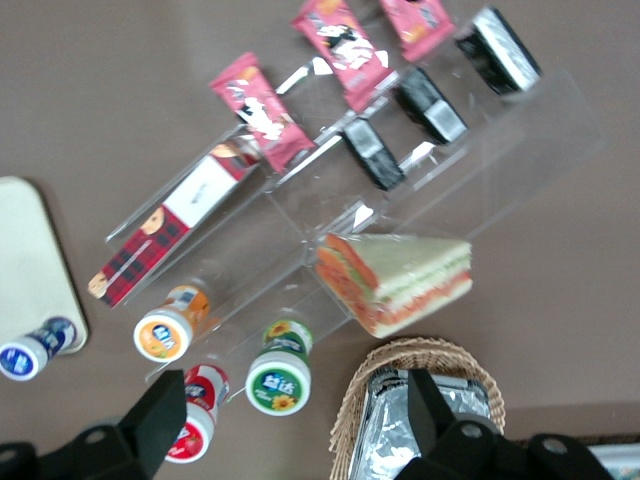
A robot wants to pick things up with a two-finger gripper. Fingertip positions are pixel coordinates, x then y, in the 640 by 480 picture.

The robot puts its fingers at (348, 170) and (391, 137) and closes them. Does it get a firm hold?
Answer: Yes

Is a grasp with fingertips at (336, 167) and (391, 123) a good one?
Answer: Yes

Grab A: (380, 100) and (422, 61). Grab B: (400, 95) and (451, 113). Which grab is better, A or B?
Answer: A

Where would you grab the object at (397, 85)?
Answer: [[404, 128], [446, 89]]

